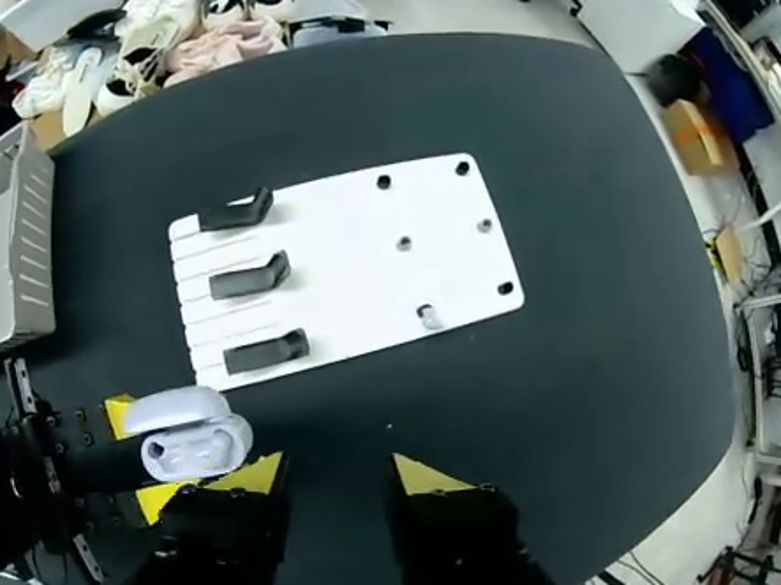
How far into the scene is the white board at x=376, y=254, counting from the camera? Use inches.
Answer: 12.4 in.
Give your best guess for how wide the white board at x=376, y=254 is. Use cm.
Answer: 16.0 cm.
